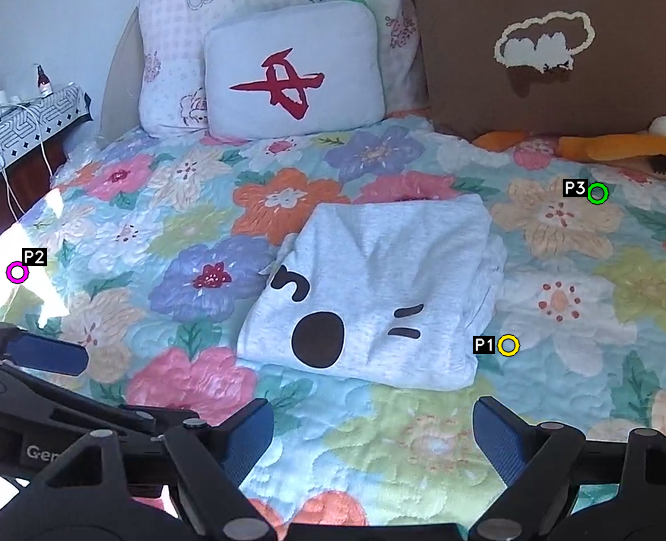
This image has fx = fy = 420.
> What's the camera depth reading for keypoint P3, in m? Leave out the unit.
0.483
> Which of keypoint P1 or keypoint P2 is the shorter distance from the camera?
keypoint P1
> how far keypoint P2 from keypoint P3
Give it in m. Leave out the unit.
0.849
